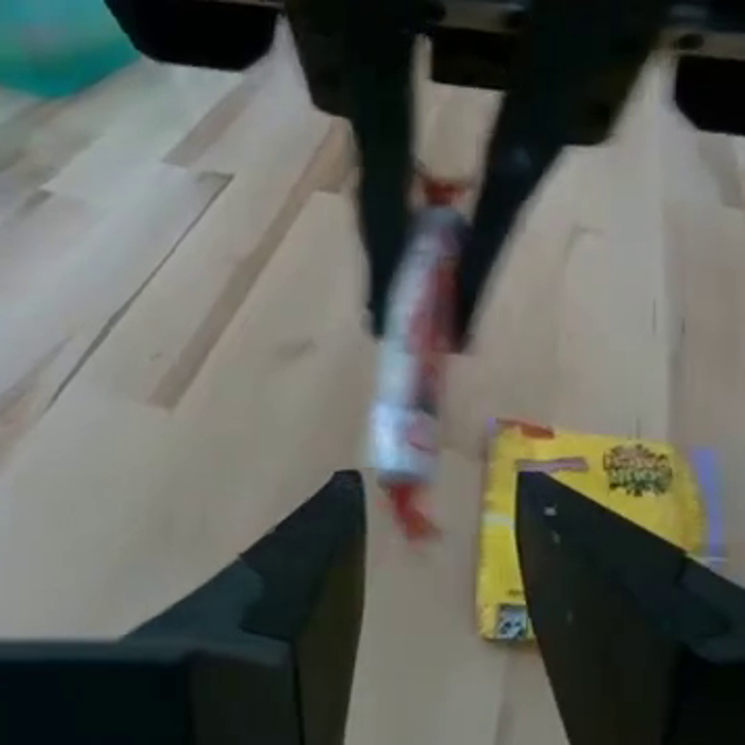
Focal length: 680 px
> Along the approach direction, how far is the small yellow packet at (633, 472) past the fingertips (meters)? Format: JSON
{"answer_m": 0.103}
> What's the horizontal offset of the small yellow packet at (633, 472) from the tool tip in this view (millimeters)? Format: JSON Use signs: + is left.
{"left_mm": -73}
